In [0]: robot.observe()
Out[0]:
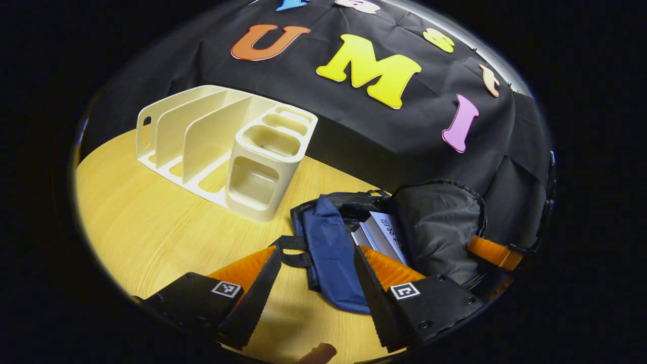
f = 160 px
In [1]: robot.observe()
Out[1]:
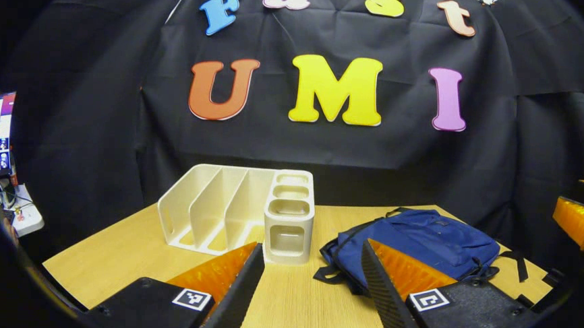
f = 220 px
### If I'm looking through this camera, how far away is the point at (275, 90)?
From where the picture was taken, the point at (275, 90) is about 79.1 cm away.

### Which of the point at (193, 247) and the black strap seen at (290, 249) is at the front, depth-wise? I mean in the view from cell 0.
Between the point at (193, 247) and the black strap seen at (290, 249), the one closer to the camera is the point at (193, 247).

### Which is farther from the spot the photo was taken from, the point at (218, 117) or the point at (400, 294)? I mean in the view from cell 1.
Seen from the camera, of the point at (218, 117) and the point at (400, 294) the further one is the point at (218, 117).

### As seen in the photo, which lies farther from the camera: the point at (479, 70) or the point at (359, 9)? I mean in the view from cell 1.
Of the point at (479, 70) and the point at (359, 9), the one with the larger depth is the point at (359, 9).

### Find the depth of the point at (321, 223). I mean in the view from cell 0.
The point at (321, 223) has a depth from the camera of 27.5 cm.

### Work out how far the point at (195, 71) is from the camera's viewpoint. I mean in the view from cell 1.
Along the camera's viewing axis, the point at (195, 71) is 79.7 cm out.

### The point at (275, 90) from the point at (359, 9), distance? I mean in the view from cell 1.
Measured point to point, the point at (275, 90) and the point at (359, 9) are 58.5 cm apart.

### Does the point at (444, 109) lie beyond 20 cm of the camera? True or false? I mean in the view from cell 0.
true

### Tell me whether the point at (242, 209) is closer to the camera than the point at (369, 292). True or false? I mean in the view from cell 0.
false

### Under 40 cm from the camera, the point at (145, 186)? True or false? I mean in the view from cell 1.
false

